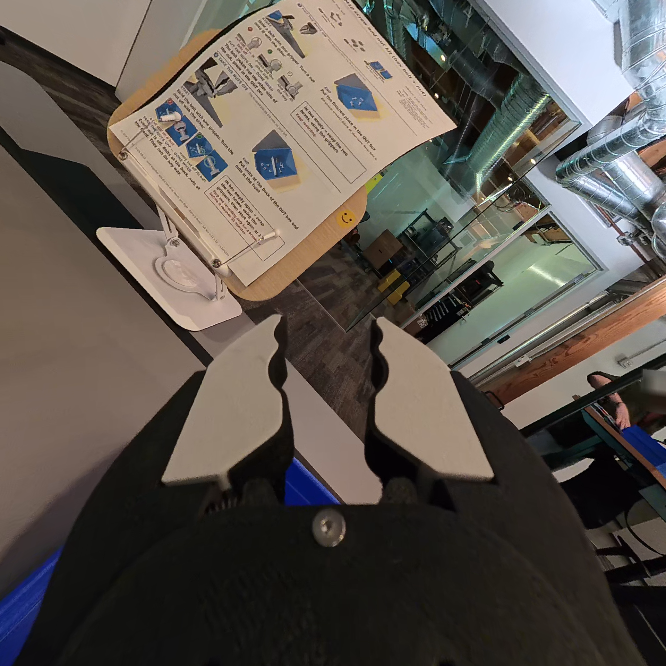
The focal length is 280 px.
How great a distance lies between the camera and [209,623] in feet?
0.131

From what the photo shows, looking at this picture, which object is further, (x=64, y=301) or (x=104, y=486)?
(x=64, y=301)

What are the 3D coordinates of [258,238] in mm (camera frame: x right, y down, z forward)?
(-102, -129, 382)

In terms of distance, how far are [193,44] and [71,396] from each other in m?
0.477

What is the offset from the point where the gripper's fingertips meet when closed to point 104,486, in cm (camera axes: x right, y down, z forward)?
(-4.8, 3.9, -8.5)

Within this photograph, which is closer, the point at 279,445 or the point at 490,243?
the point at 279,445

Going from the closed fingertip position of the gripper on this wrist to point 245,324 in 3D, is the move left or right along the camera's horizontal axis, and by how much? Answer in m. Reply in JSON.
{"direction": "left", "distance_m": 0.177}

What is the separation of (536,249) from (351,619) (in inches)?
227.76

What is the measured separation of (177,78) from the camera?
1.258 feet

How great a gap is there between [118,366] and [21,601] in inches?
8.65

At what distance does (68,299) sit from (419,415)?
1.456 ft

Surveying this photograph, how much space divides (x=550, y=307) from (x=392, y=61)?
3.974 meters

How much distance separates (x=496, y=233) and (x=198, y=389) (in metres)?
5.432

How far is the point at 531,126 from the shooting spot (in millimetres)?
3368

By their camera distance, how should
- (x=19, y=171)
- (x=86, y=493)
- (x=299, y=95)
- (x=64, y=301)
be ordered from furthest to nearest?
(x=19, y=171) → (x=299, y=95) → (x=64, y=301) → (x=86, y=493)

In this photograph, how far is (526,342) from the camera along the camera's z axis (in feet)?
13.070

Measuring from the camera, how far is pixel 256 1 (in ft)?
9.761

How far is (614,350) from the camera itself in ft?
12.842

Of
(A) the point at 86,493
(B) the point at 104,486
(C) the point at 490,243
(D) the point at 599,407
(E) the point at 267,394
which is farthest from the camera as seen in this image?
(C) the point at 490,243

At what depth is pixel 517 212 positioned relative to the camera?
161.63 inches

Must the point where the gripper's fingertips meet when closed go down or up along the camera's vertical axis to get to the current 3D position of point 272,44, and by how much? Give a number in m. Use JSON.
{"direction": "up", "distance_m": 0.390}

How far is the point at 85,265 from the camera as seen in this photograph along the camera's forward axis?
1.284 feet

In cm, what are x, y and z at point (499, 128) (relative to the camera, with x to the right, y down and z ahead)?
(221.9, -272.2, 371.9)

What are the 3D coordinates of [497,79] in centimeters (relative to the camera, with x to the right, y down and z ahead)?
(192.0, -295.2, 326.0)

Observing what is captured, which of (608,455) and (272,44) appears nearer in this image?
(272,44)

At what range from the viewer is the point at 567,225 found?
3155mm

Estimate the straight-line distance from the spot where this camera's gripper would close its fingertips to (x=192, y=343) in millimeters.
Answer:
368
